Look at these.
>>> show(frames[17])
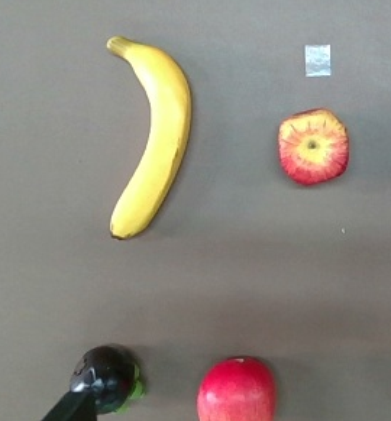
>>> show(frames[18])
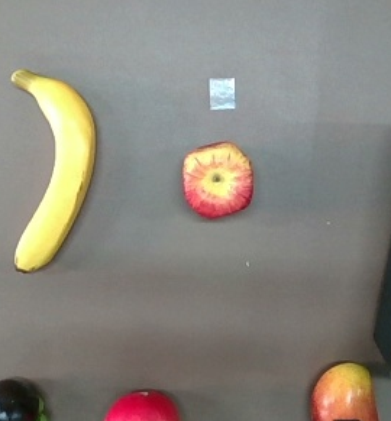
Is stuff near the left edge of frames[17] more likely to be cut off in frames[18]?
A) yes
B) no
A)

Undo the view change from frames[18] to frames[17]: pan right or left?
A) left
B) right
B)

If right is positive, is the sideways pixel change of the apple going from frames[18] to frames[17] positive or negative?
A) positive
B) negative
A)

